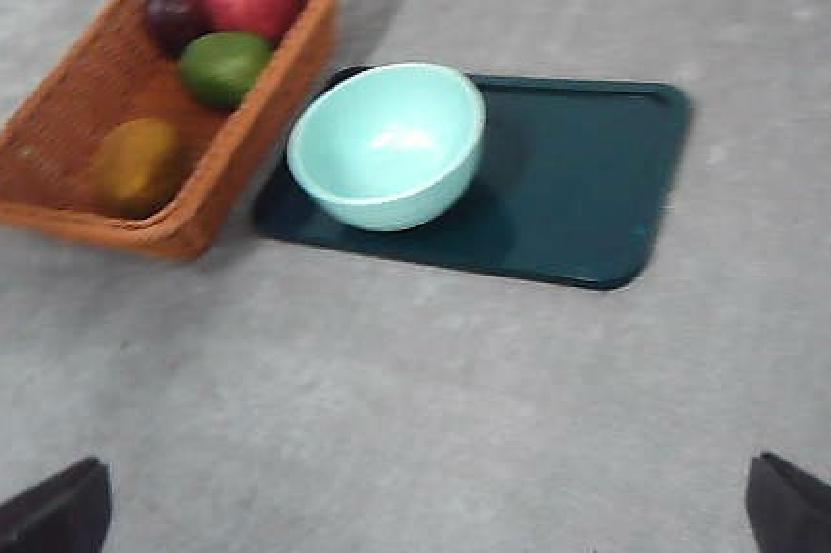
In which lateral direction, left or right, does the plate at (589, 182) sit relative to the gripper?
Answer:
Right, I think.
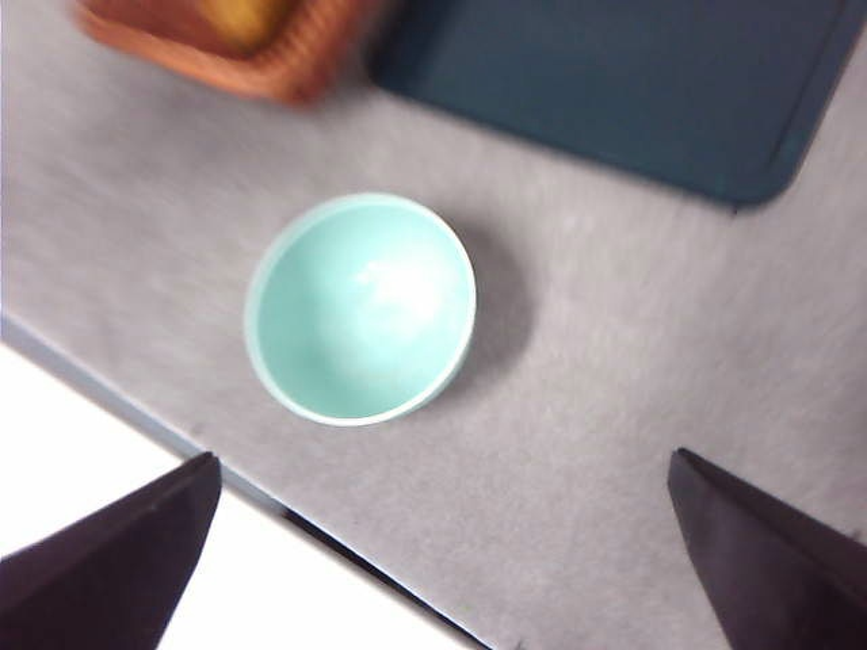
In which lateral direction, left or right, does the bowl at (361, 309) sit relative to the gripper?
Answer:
Left, I think.
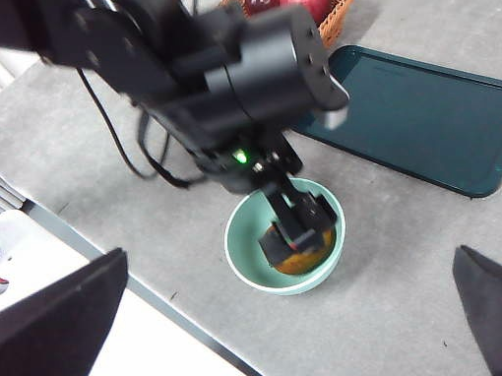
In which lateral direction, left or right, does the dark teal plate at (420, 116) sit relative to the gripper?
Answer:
Right, I think.
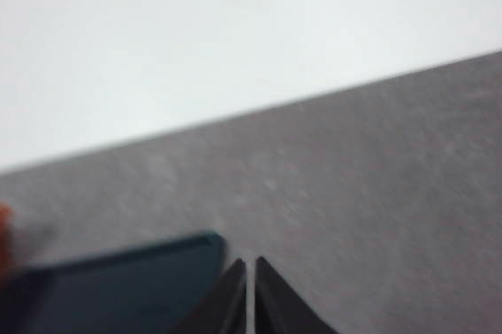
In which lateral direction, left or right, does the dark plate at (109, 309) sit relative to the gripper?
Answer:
Left, I think.
